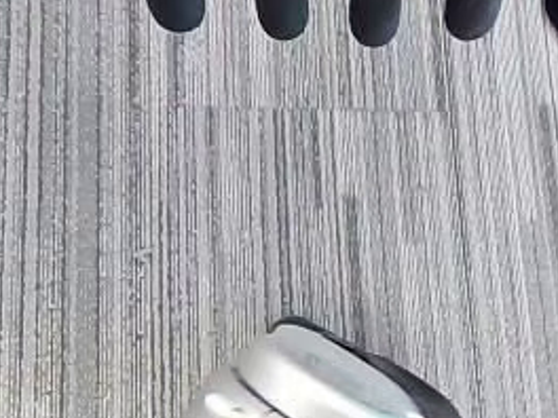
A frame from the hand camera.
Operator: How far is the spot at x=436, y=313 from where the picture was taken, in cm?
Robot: Around 65.1 centimeters
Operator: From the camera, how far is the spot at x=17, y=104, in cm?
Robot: Around 57.6 centimeters
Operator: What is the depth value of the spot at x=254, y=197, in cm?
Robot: Around 61.4 centimeters
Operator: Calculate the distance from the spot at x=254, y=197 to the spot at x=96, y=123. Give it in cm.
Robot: Around 15.6 centimeters
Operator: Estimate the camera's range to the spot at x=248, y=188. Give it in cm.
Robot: Around 61.3 centimeters
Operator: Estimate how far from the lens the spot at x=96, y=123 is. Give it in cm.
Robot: Around 58.8 centimeters
